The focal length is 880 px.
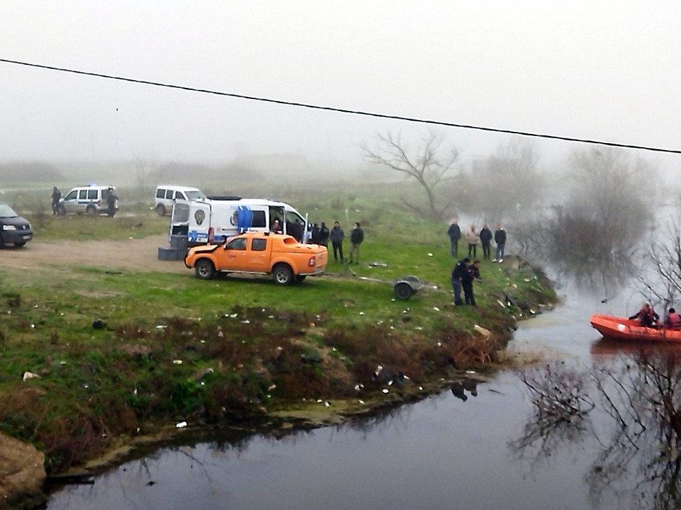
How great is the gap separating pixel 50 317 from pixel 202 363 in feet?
11.7

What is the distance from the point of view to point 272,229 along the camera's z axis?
27969 millimetres

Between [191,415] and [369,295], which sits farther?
[369,295]

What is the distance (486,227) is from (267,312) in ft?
45.7

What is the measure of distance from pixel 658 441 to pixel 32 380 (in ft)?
37.1

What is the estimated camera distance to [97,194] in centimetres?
3977

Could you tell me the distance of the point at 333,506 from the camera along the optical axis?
13.3 metres

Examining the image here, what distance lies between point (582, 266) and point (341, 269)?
55.6 ft

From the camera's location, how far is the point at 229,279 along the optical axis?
25.3 m

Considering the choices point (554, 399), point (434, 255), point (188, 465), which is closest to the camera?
point (188, 465)

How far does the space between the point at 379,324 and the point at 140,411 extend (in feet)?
23.6

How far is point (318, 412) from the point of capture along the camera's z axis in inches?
689

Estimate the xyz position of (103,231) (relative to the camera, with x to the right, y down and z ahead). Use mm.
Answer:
(-9219, -899, 33774)

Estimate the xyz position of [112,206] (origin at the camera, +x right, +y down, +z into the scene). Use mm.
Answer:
(-10343, -2216, 39302)

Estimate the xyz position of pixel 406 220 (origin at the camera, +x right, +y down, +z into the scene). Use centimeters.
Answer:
(356, -190, 4783)

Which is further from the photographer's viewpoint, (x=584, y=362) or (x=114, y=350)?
(x=584, y=362)

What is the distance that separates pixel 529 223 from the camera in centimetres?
4754

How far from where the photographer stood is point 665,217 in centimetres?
4677

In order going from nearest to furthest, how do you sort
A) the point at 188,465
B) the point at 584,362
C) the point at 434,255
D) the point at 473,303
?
1. the point at 188,465
2. the point at 584,362
3. the point at 473,303
4. the point at 434,255

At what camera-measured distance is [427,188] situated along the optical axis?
57439mm

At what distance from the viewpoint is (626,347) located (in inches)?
893

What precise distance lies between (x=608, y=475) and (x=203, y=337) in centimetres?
846

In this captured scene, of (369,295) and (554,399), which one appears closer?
(554,399)
